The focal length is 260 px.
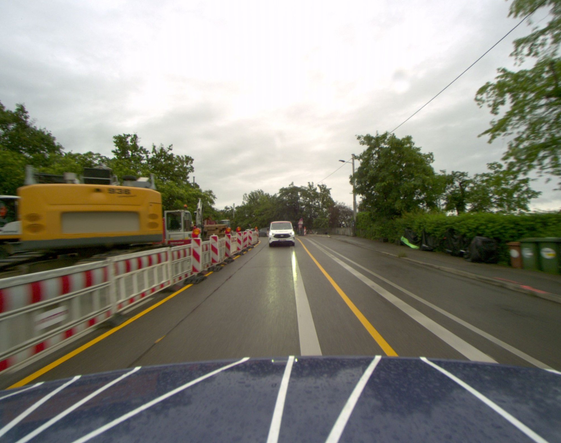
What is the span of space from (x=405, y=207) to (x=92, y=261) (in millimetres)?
16473

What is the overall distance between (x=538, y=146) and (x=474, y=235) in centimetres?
574

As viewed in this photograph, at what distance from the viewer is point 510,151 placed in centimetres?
1152

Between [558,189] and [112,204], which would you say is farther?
[558,189]

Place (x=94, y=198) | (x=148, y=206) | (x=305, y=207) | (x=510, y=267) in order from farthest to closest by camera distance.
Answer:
(x=305, y=207) → (x=510, y=267) → (x=148, y=206) → (x=94, y=198)

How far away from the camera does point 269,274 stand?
29.2 feet

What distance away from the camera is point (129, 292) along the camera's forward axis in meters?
5.06

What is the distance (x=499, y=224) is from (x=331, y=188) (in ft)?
140

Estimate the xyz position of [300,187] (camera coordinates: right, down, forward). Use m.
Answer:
(4.23, -6.81, 51.95)

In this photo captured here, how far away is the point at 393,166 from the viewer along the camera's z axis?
1768cm

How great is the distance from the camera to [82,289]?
391 centimetres

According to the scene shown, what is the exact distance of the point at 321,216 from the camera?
4519 cm

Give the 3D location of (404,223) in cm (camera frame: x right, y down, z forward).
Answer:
(753, 13, 1508)

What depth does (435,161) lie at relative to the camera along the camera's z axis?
1977 cm

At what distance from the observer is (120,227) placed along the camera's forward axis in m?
6.76

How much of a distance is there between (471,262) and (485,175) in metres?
12.1

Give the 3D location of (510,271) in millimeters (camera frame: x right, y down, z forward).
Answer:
(7777, 1680, 8236)

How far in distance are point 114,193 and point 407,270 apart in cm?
942

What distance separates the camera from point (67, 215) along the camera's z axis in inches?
245

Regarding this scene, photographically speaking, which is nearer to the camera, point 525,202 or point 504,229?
point 504,229

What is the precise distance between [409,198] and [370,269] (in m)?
9.70

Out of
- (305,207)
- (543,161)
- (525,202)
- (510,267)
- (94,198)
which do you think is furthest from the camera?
(305,207)

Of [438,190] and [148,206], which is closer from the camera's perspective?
[148,206]
